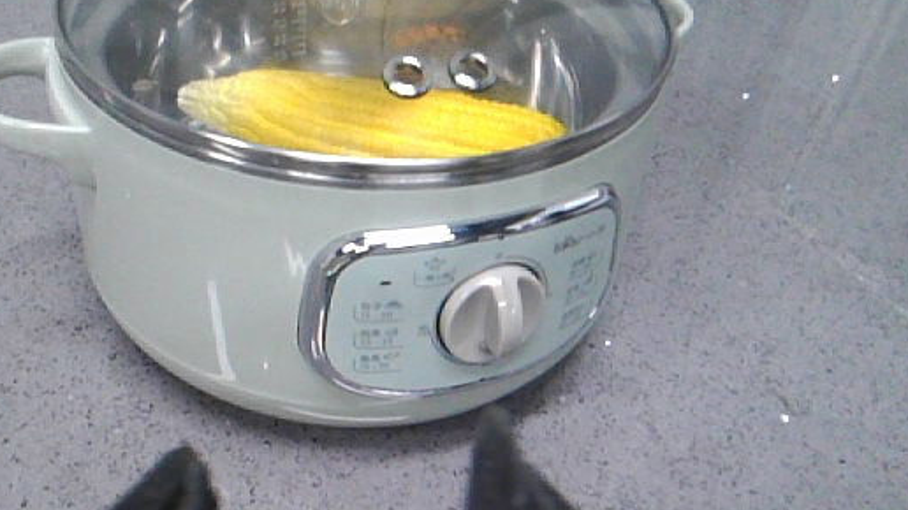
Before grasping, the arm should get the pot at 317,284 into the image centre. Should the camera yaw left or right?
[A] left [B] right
A
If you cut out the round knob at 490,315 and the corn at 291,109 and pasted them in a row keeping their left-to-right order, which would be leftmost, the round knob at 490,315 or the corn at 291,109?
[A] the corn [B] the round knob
A
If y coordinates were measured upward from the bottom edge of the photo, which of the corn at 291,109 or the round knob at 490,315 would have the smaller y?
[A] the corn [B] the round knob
B
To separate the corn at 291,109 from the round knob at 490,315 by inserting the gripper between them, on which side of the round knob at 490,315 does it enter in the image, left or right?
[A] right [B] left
B
